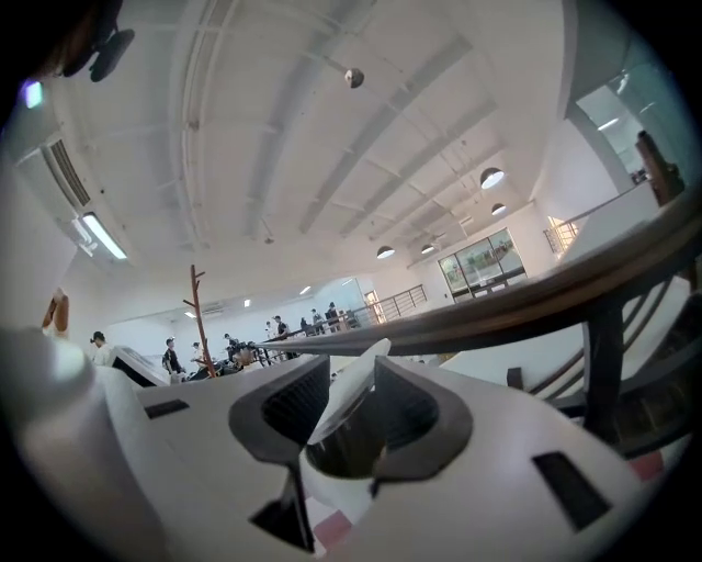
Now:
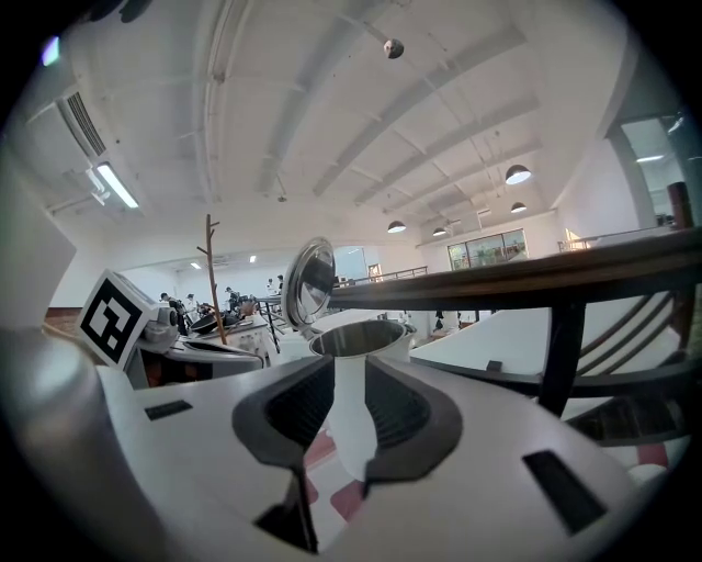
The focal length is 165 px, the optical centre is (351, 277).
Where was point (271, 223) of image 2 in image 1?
[261, 265]
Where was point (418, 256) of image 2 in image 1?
[411, 276]
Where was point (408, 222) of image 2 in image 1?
[396, 245]
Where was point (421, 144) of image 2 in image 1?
[395, 168]
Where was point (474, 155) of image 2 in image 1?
[446, 168]
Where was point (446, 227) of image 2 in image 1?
[433, 243]
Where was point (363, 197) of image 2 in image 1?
[348, 227]
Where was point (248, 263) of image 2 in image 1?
[243, 308]
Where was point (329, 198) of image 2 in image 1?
[315, 233]
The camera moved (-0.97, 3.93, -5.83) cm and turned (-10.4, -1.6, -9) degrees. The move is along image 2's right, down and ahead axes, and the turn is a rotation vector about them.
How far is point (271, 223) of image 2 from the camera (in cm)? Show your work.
Same point in image 1: (261, 265)
Lens distortion: small
With the camera's turn undone = (261, 265) rotated by (10.4, 1.6, 9) degrees = (269, 221)
Parallax in x = 269 − 271 = -2 px, too small to triangulate
Depth by eye ≈ 389.8 cm
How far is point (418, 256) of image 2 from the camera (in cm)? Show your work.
Same point in image 1: (411, 276)
Lens distortion: small
With the camera's turn undone = (411, 276) rotated by (10.4, 1.6, 9) degrees = (419, 256)
Parallax in x = 419 − 418 = 1 px, too small to triangulate
Depth by eye ≈ 601.5 cm
